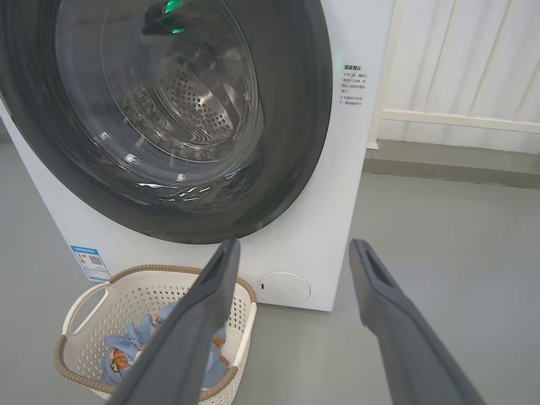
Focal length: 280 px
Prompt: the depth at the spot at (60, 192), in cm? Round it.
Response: 50cm

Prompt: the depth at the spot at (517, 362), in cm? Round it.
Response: 47cm

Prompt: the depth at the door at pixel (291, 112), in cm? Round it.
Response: 32cm

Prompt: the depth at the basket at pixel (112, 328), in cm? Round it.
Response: 49cm

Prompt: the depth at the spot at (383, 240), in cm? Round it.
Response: 77cm

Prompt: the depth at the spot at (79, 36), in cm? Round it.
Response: 37cm

